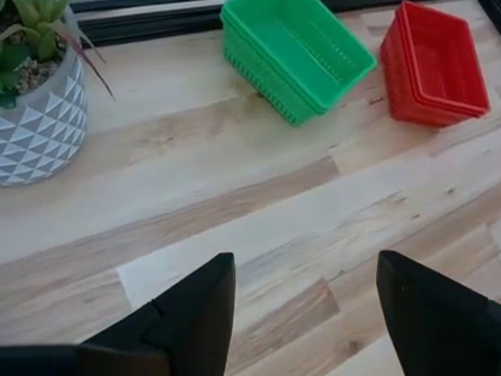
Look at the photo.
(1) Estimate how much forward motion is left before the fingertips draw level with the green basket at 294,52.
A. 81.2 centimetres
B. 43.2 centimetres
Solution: B.
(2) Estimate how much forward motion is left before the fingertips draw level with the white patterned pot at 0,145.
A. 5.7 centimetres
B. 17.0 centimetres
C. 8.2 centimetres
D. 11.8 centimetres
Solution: B.
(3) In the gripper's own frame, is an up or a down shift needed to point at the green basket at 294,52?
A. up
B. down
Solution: A.
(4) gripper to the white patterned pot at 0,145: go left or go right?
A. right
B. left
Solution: B.
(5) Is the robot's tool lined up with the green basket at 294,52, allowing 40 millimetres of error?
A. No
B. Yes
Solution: A.
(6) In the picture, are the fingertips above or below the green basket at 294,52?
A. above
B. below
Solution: B.
